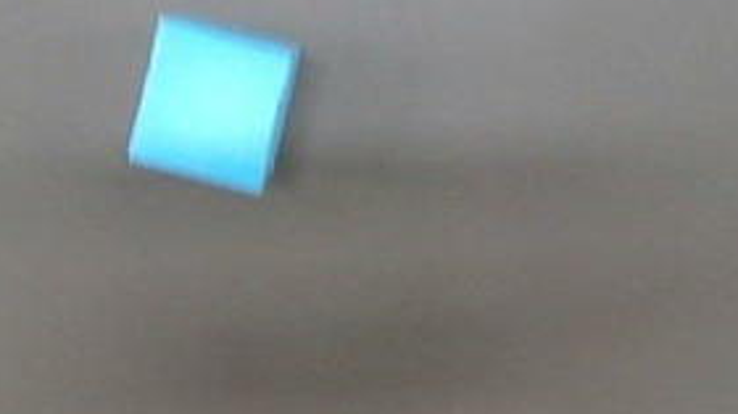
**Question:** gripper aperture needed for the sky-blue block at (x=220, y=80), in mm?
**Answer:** approximately 63 millimeters

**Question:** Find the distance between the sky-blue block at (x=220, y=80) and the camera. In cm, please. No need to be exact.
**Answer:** approximately 44 centimeters

